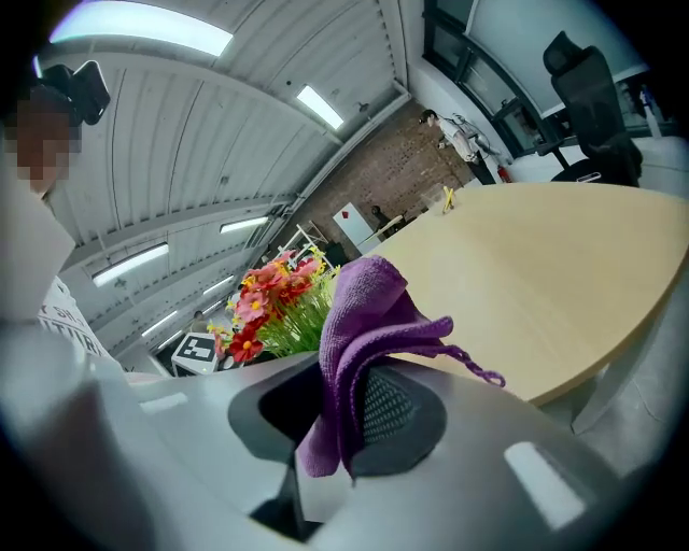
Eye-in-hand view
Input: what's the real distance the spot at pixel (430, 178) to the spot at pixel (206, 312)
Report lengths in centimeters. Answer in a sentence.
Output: The actual distance between the spot at pixel (430, 178) and the spot at pixel (206, 312) is close to 812.3 centimeters.
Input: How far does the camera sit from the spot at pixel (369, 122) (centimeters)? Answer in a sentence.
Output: From where the picture was taken, the spot at pixel (369, 122) is about 269.1 centimeters away.
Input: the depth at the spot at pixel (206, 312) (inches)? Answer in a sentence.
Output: Seen from the camera, the spot at pixel (206, 312) lies at a depth of 196.7 inches.
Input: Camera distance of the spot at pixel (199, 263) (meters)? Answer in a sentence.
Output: The camera is separated from the spot at pixel (199, 263) by 3.542 meters.
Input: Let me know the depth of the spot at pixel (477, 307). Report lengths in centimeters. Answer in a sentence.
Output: The spot at pixel (477, 307) appears at a camera distance of 16.9 centimeters.
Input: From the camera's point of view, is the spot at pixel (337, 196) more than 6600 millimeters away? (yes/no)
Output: no
